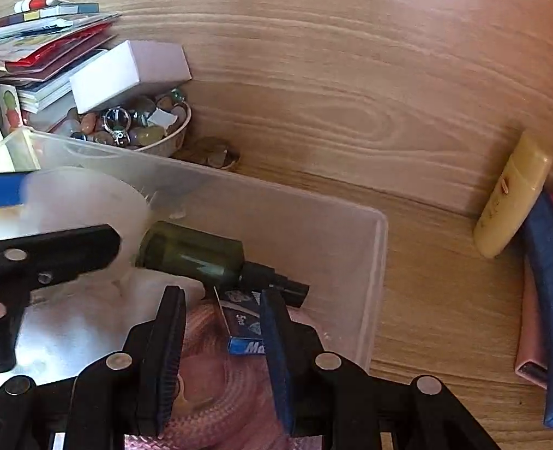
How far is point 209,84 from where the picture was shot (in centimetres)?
26.6

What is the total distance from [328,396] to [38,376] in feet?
0.300

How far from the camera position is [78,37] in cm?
20.2

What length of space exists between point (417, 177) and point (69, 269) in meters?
0.265

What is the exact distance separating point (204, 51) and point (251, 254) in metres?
0.173

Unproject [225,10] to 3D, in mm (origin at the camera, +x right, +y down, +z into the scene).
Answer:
(-33, -164, 219)

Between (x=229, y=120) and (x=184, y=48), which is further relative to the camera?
(x=229, y=120)

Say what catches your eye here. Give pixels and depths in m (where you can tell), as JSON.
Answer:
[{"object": "yellow tube", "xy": [511, 194]}, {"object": "bin", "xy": [375, 267], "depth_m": 0.134}, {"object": "dark green bottle", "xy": [198, 259], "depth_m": 0.169}, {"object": "pink coiled rope", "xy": [220, 431]}]

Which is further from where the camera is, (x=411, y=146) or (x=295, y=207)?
(x=411, y=146)

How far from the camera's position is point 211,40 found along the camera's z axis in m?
0.239

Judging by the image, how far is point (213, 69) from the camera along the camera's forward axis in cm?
25.6

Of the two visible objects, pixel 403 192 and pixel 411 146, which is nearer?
pixel 411 146

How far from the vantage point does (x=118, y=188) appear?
0.163 m

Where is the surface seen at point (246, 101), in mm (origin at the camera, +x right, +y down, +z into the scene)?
(-23, -103, 269)

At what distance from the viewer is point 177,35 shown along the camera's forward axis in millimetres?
241

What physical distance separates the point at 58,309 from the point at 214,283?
80mm

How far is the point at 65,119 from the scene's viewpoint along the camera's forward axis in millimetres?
227

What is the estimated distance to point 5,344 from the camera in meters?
0.058
